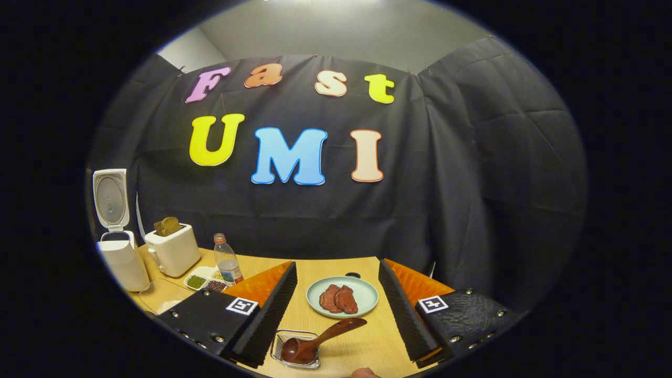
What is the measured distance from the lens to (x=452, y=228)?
0.601 meters

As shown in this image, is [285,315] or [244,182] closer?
[285,315]

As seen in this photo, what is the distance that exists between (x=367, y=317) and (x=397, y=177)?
2.300ft

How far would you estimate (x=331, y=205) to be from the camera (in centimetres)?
75.3

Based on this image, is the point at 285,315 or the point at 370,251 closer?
the point at 285,315

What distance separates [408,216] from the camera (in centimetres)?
76.4

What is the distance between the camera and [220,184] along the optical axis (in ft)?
2.185

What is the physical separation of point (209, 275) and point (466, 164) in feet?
3.731

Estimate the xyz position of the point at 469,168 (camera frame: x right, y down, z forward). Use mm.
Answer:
(594, -115, 578)

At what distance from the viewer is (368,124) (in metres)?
0.804

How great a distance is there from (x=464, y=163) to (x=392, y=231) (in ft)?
1.676

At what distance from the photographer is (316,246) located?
73.6 centimetres

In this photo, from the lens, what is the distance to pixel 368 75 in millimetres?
827

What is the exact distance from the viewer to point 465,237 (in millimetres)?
542

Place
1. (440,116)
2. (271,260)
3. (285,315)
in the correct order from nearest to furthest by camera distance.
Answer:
(285,315)
(271,260)
(440,116)

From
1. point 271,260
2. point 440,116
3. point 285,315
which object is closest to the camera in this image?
point 285,315

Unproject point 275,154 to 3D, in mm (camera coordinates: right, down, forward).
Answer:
(-279, -192, 716)

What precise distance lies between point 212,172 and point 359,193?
724mm

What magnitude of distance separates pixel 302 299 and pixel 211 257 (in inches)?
17.15

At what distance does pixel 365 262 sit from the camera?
1.970ft

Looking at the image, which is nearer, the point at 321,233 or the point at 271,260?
the point at 271,260

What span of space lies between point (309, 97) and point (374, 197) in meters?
0.670

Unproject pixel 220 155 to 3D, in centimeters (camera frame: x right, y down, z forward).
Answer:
(-56.0, -19.9, 65.8)
